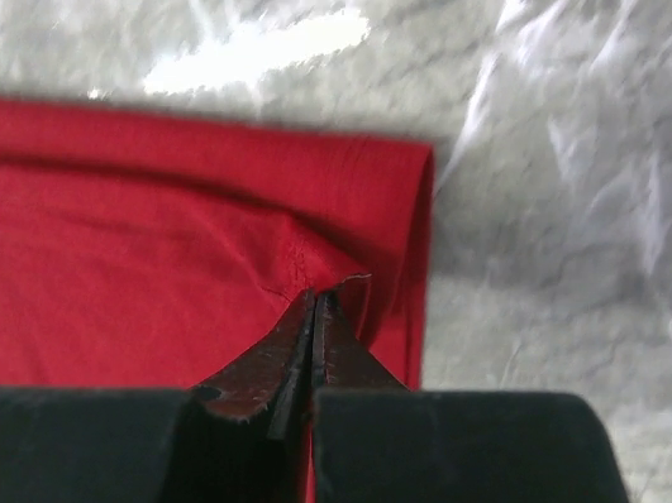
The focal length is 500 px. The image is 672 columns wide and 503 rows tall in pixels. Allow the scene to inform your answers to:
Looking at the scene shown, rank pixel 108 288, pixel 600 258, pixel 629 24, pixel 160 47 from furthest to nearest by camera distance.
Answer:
pixel 108 288 > pixel 160 47 > pixel 600 258 > pixel 629 24

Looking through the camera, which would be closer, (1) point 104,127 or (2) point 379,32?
(2) point 379,32

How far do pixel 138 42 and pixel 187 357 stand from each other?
124 mm

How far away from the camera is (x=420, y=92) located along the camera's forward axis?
13.2 centimetres

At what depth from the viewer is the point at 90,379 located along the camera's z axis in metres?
0.24

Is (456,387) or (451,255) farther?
(456,387)

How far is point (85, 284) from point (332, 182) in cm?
13.4

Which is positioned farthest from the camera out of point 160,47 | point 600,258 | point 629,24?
point 160,47

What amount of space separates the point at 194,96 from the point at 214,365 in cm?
10.9

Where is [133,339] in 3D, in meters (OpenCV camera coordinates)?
(-0.089, 0.038, 0.218)

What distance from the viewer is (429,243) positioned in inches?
5.84

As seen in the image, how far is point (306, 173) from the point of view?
0.481ft

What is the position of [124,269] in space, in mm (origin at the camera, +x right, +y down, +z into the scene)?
(-86, 7, 202)

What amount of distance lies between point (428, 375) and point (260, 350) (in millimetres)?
93

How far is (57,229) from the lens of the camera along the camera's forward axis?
202 millimetres

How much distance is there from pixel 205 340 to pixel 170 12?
0.399 ft

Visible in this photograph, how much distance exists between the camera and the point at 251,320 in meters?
0.19

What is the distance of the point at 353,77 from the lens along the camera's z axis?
0.14 meters

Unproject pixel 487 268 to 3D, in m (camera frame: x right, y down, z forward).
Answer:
(0.045, 0.005, 0.148)

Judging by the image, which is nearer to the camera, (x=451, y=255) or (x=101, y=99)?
(x=451, y=255)

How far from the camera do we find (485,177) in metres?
0.14

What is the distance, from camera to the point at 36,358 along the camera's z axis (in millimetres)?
255

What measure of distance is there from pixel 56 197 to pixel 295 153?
4.08 inches
